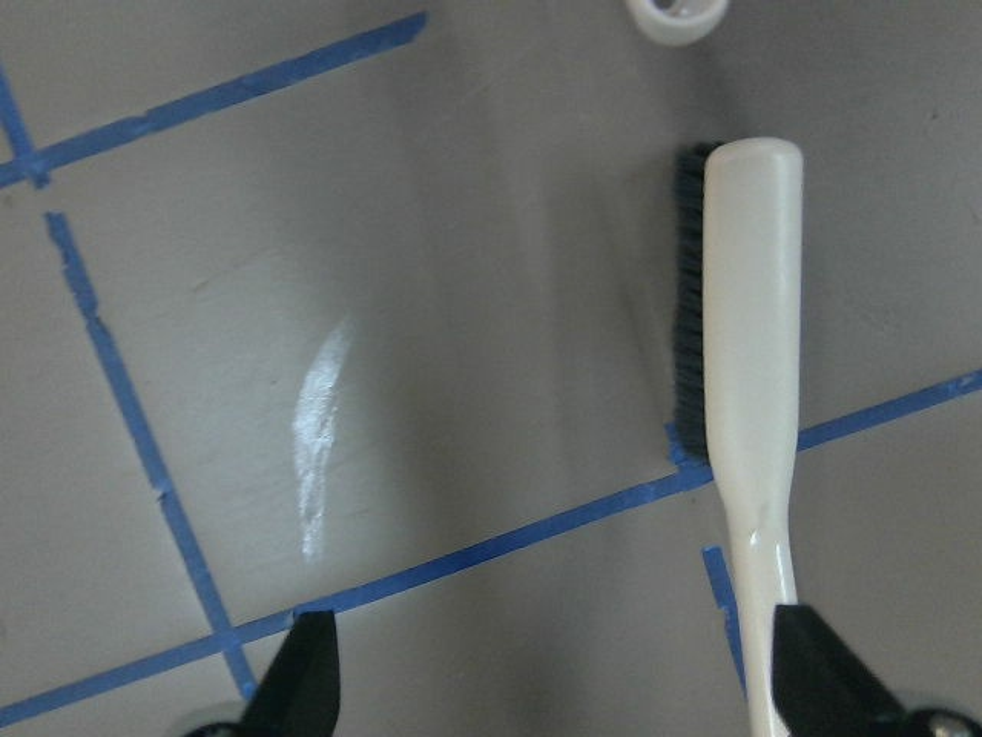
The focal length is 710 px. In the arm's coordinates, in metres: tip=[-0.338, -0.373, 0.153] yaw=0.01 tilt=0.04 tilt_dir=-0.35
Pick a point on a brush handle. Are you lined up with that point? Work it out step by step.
Brush handle: pixel (752, 208)
Going straight down, the gripper lands at: (510, 451)
Offset right in the image: about 0.091 m
Offset up in the image: about 0.102 m
Image right, in the arm's axes = (cos(yaw), sin(yaw)) = (cos(0.01), sin(0.01)) = (1.000, 0.010)
Image up, in the arm's axes = (-sin(yaw), cos(yaw)) = (-0.010, 1.000)
Move = offset right * image right + offset up * image up = 0.091 * (1.000, 0.010) + 0.102 * (-0.010, 1.000) = (0.090, 0.103) m
Target = tip + move = (-0.338, -0.373) + (0.090, 0.103) = (-0.248, -0.270) m
Length of the move = sqrt(0.090^2 + 0.103^2) = 0.137 m
Lined up (within 0.02 m)? 0.137 >= 0.02, so no
